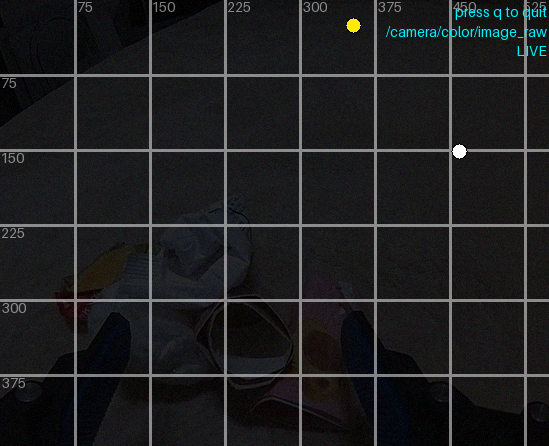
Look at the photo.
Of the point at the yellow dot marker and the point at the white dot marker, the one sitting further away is the point at the yellow dot marker.
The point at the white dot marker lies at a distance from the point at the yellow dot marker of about 48.7 centimeters.
